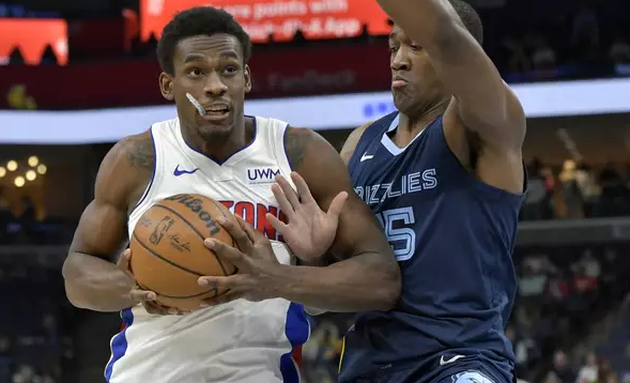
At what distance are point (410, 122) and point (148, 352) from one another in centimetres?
129

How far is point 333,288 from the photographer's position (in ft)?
11.5

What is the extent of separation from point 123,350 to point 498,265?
1372mm

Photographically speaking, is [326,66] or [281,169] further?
[326,66]

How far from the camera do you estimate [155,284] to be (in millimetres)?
3241

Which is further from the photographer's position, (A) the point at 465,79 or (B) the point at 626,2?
(B) the point at 626,2

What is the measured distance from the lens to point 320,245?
11.6ft

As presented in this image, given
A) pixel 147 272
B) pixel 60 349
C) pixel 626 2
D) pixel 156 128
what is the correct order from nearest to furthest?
pixel 147 272 < pixel 156 128 < pixel 60 349 < pixel 626 2

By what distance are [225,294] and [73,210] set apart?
18.7m

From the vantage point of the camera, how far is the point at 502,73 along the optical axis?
17306mm

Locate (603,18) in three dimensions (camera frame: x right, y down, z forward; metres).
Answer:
(5.35, -3.20, 19.81)

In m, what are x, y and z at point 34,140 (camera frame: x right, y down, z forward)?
(-4.76, -0.86, 18.16)

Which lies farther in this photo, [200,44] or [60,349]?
[60,349]

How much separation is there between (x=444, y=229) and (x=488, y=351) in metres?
0.45

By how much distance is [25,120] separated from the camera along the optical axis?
1815 centimetres

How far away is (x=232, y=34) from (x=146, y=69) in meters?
14.6

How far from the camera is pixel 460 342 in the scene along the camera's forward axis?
3.67 metres

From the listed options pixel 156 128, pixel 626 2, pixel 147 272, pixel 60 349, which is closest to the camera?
pixel 147 272

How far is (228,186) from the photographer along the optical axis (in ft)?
12.3

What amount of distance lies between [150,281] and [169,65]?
894mm

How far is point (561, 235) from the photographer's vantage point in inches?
675

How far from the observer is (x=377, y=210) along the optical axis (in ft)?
12.8

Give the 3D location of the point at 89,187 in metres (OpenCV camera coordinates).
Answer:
(-4.33, -0.07, 20.50)
